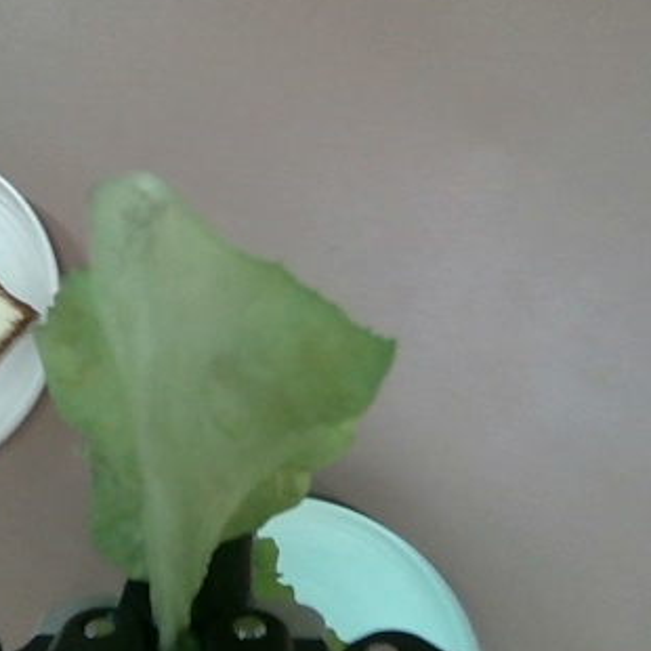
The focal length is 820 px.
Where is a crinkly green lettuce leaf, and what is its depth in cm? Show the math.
Pixel: (211, 376)
Endpoints: (38, 329), (292, 505)
Size in pixels = √((292 - 38)² + (505 - 329)²) = 309 px
True size ≈ 5.6 cm
Distance from the camera = focal length × true size / size in pixels = 820 × 5.6 / 309 = 14.9 cm
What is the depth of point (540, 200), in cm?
45.3
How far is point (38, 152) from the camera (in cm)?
50.4
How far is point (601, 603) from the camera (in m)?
0.426
